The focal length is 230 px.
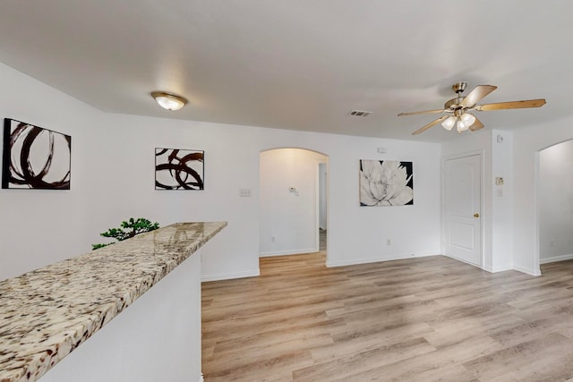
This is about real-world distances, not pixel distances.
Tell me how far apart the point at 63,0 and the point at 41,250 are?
2.13m

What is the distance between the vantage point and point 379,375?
1.65 m

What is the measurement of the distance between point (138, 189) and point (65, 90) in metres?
1.27

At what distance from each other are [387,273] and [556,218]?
3.56 metres

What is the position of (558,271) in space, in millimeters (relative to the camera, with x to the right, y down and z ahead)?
(4346, 1289, 3602)

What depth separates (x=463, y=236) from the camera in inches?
160

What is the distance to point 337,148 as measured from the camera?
394cm

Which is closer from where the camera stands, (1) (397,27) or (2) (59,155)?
(1) (397,27)

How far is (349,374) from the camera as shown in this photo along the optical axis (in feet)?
5.43

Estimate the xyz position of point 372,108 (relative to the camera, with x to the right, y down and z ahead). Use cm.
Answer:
(102, -98, 268)

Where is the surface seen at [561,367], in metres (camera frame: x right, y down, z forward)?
(2.09, 1.34, 1.71)

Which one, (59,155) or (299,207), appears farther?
(299,207)

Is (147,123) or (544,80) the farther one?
(147,123)

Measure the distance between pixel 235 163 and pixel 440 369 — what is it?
3.14m

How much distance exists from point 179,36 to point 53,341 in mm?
1731

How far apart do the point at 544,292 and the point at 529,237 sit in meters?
0.97

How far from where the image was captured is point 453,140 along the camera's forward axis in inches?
164

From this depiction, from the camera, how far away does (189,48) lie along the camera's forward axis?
1608 millimetres

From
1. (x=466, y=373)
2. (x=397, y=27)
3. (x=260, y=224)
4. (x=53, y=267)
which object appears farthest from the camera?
(x=260, y=224)

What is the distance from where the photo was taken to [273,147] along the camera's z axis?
3.57m

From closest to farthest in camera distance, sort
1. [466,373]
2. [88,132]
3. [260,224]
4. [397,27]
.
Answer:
[397,27], [466,373], [88,132], [260,224]

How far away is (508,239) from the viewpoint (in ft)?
12.1

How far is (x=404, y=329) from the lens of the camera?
2.15 m
